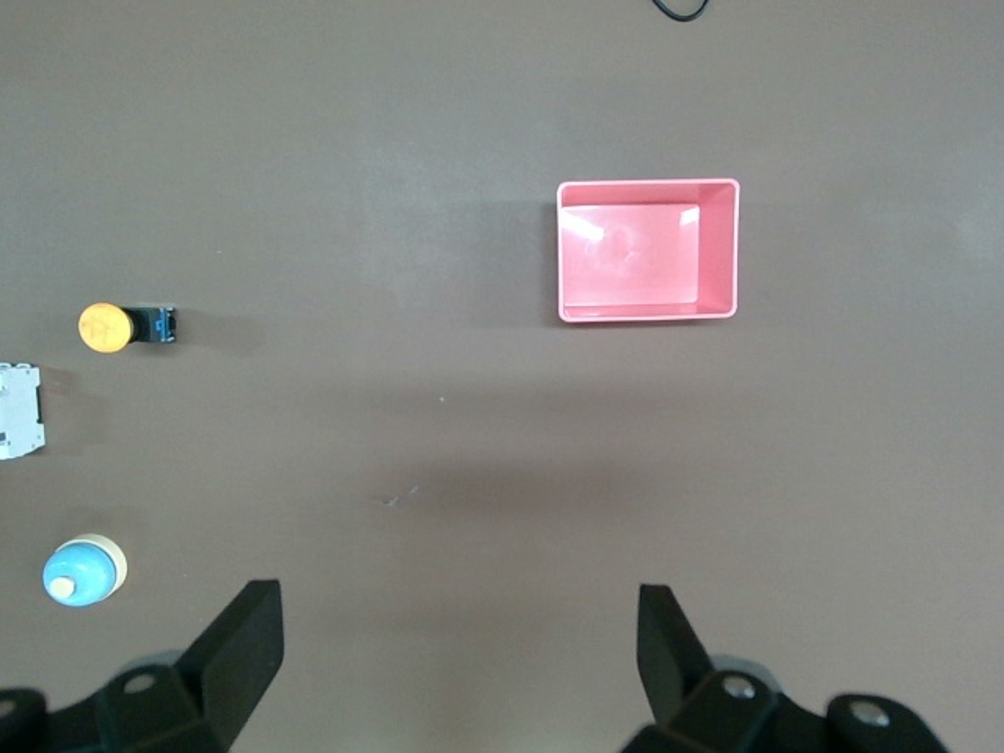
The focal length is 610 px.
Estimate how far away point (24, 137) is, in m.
0.520
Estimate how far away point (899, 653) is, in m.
0.616
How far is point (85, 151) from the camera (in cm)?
52.3
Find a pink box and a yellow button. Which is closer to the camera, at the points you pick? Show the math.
Pink box: pixel (647, 247), depth ≈ 54.8 cm
Yellow button: pixel (105, 325), depth ≈ 46.9 cm
Comparison: 46.9 < 54.8
Closer to the camera: yellow button
